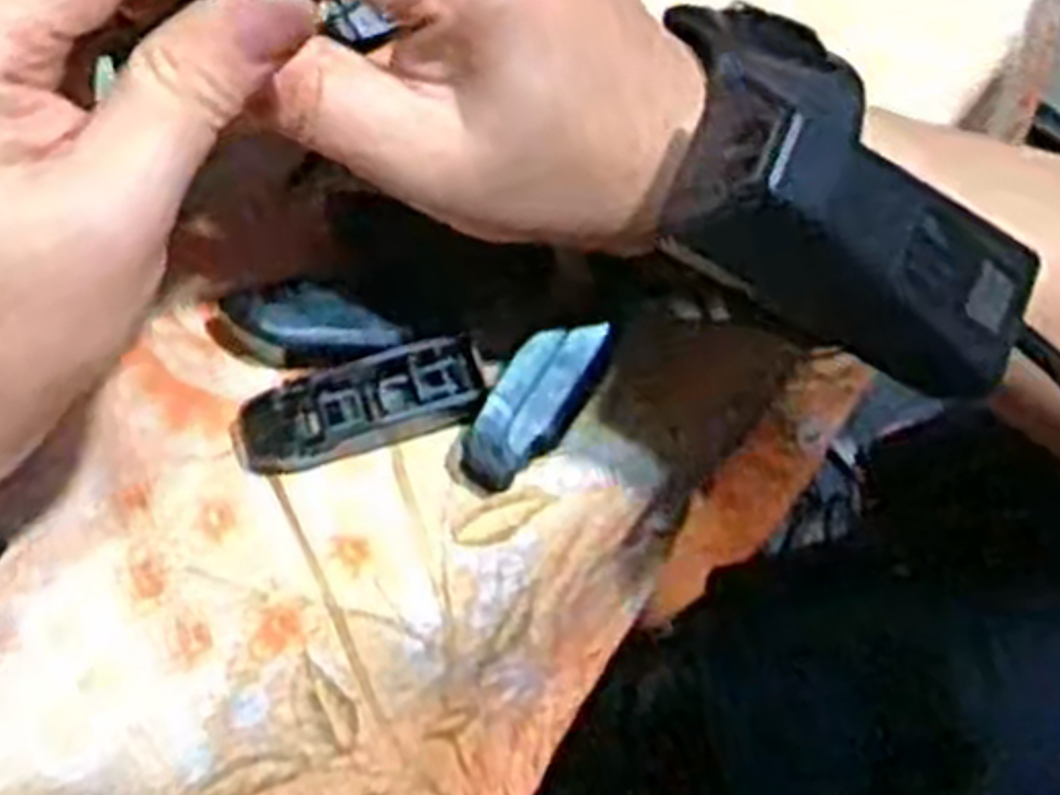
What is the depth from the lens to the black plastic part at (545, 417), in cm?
35.1
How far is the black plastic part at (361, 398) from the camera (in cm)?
35.7
